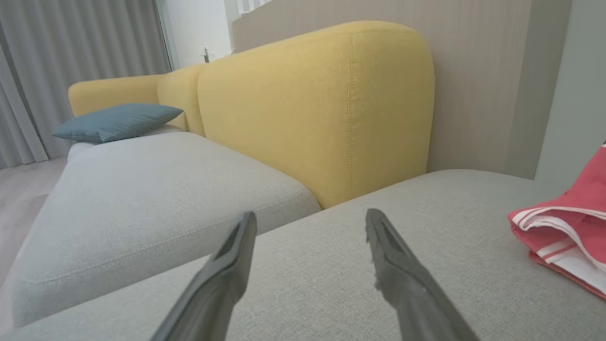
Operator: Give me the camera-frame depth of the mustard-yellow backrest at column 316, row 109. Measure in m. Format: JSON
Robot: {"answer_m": 0.630}
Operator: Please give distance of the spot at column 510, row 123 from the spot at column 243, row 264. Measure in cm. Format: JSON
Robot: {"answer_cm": 71.4}
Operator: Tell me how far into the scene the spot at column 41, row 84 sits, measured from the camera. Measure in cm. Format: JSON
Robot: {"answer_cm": 273.6}
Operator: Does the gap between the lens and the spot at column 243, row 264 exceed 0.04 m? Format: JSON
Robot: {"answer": true}
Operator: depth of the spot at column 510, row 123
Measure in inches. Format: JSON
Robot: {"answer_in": 23.6}
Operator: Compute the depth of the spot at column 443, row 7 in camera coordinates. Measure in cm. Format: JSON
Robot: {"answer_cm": 66.4}
